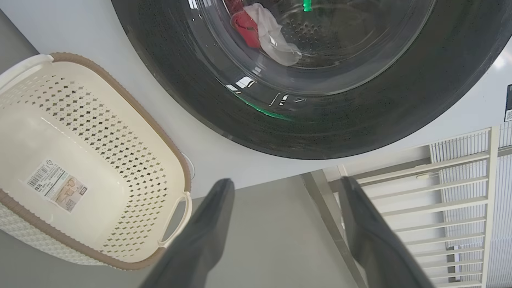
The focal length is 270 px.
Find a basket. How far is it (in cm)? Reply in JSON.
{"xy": [62, 163], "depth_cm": 42.5}
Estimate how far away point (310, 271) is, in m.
1.30
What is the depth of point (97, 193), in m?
0.46
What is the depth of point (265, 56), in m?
0.44
